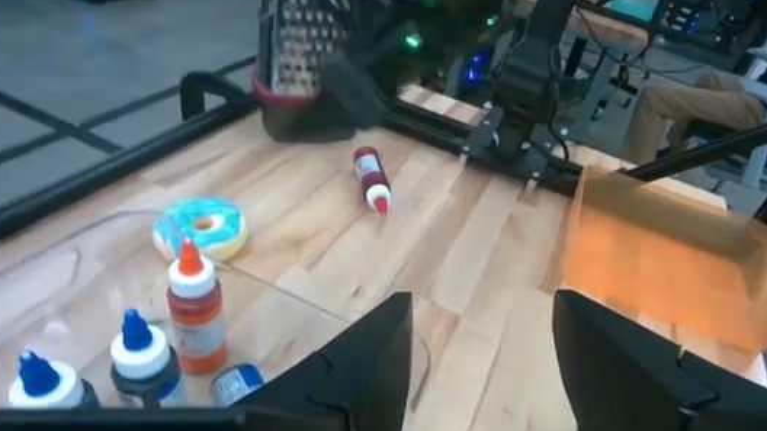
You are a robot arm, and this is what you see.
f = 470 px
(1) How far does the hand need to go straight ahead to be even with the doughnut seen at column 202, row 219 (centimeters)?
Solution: 34.2
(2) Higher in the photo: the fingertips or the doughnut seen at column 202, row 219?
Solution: the doughnut seen at column 202, row 219
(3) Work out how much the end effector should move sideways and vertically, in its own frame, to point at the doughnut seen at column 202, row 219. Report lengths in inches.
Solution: 10.0 to the left; 3.8 down
